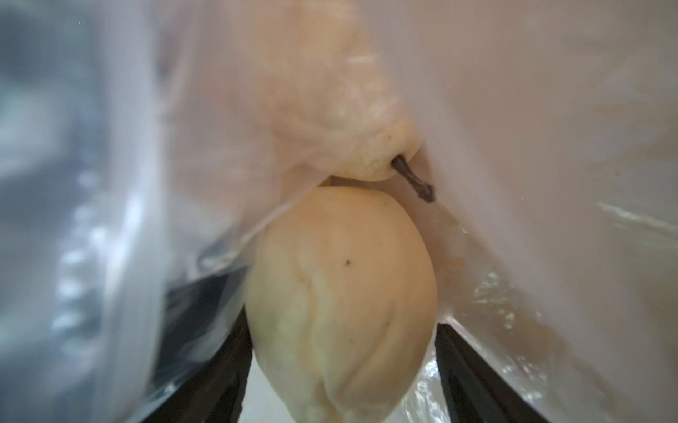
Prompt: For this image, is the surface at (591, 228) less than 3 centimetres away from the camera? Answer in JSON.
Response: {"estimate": false}

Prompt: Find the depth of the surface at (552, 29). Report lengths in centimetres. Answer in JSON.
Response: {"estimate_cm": 7.8}

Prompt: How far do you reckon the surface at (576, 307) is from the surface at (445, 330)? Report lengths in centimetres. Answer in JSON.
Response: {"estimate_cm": 4.4}

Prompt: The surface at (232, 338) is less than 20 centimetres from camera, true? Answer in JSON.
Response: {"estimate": true}

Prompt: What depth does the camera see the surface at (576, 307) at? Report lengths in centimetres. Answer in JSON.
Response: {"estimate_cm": 8.3}

